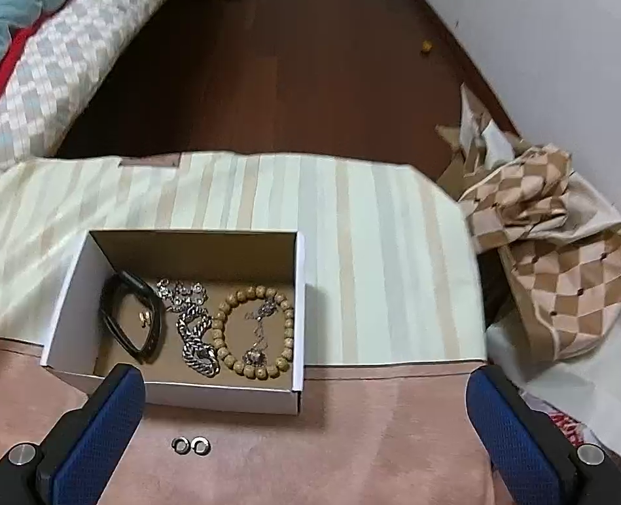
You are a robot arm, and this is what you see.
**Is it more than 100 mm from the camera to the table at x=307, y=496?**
yes

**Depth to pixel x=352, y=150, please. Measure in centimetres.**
approx. 113.3 cm

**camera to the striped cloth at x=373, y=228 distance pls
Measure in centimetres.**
approx. 38.3 cm

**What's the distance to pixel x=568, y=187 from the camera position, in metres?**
approx. 0.704 m

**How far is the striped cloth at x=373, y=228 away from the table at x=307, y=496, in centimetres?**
approx. 24.5 cm

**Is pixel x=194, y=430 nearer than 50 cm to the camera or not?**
yes

